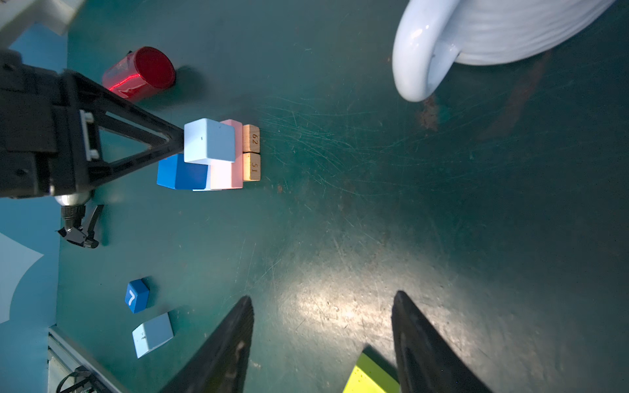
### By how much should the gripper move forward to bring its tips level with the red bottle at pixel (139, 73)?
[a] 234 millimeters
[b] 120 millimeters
a

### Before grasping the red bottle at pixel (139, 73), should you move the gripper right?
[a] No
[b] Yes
a

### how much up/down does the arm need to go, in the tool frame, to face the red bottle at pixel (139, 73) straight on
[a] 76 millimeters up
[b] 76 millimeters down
a

